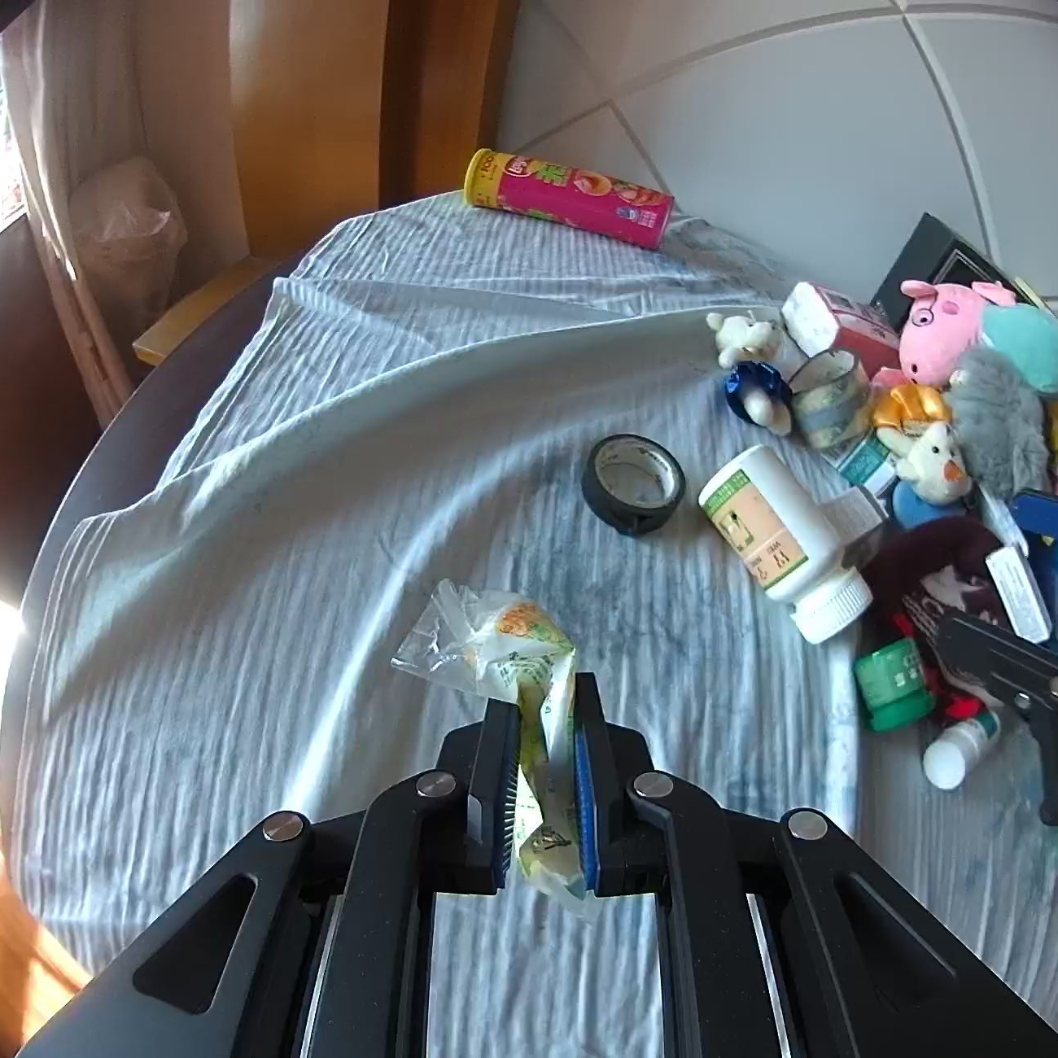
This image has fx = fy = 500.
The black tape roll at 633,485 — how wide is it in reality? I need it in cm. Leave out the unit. 5.6
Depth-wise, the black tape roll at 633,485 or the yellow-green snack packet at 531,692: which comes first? yellow-green snack packet
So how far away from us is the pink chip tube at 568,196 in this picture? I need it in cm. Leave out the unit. 40.5
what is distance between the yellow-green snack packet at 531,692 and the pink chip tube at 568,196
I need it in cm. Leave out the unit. 49.0
